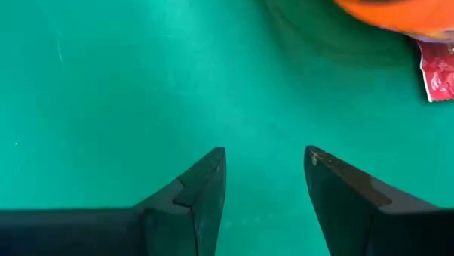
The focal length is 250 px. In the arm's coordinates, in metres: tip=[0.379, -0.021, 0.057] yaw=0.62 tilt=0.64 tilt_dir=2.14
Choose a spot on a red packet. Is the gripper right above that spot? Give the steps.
Red packet: at (451, 60)
Spot straight below the gripper: (252, 171)
Offset right in the image ≈ 0.157 m
Offset up in the image ≈ 0.086 m
Image right, in the arm's axes = (cos(yaw), sin(yaw)) = (cos(0.62), sin(0.62)) = (0.814, 0.581)
Image up, in the arm's axes = (-sin(yaw), cos(yaw)) = (-0.581, 0.814)
Move = offset right * image right + offset up * image up = 0.157 * (0.814, 0.581) + 0.086 * (-0.581, 0.814) = (0.078, 0.161) m
New position = tip + move = (0.379, -0.021) + (0.078, 0.161) = (0.457, 0.140) m
Length of the move = sqrt(0.078^2 + 0.161^2) = 0.179 m
Lined up (within 0.02 m)? 0.179 >= 0.02, so no
